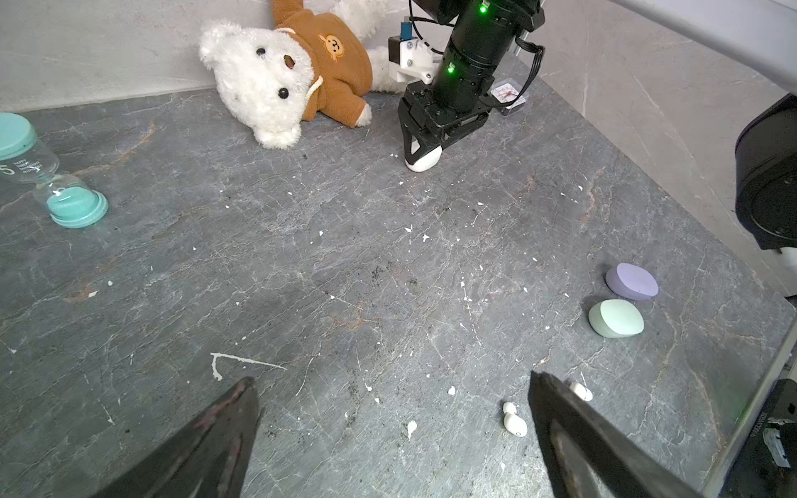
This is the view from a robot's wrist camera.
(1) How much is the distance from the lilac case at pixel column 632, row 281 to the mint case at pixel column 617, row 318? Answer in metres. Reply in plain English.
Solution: 0.069 m
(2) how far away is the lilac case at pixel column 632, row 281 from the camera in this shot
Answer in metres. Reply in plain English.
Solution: Roughly 0.369 m from the viewpoint.
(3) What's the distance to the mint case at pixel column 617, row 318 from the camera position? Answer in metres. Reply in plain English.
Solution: 0.335 m from the camera.
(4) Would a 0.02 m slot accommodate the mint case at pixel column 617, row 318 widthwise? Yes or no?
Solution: No
